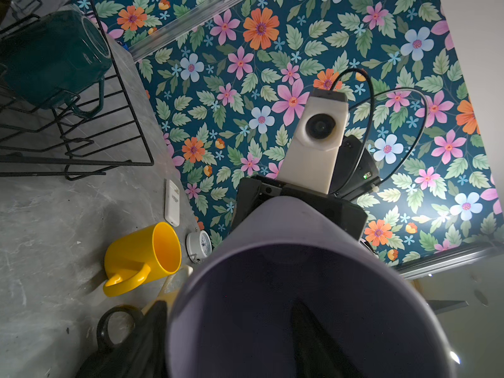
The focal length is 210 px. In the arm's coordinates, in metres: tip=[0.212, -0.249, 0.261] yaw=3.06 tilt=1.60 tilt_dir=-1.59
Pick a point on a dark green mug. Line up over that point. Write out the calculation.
Dark green mug: at (54, 55)
Where the gripper would land: left of the image
Offset right in the image ≈ -0.202 m (measured parallel to the ground, though from here the point appears right of the landing spot)
Offset up in the image ≈ 0.223 m
Image right, in the arm's axes = (cos(yaw), sin(yaw)) = (cos(3.06), sin(3.06)) = (-0.997, 0.082)
Image up, in the arm's axes = (-sin(yaw), cos(yaw)) = (-0.082, -0.997)
Move = offset right × image right + offset up × image up = -0.202 × (-0.997, 0.082) + 0.223 × (-0.082, -0.997) = (0.183, -0.239) m
Goal = tip + move = (0.212, -0.249) + (0.183, -0.239) = (0.395, -0.488) m
Length of the move = √(0.183² + (-0.239)²) = 0.301 m
Lined up before the move (within 0.02 m)? 0.301 ≥ 0.02, so no
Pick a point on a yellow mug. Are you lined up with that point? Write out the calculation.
Yellow mug: at (142, 257)
Where the gripper would land: left of the image
Offset right in the image ≈ 0.055 m
Offset up in the image ≈ 0.186 m
Image right, in the arm's axes = (cos(yaw), sin(yaw)) = (cos(3.06), sin(3.06)) = (-0.997, 0.082)
Image up, in the arm's axes = (-sin(yaw), cos(yaw)) = (-0.082, -0.997)
Move = offset right × image right + offset up × image up = 0.055 × (-0.997, 0.082) + 0.186 × (-0.082, -0.997) = (-0.070, -0.181) m
Goal = tip + move = (0.212, -0.249) + (-0.070, -0.181) = (0.142, -0.430) m
Length of the move = √((-0.070)² + (-0.181)²) = 0.194 m
Lined up (within 0.02 m)? 0.194 ≥ 0.02, so no
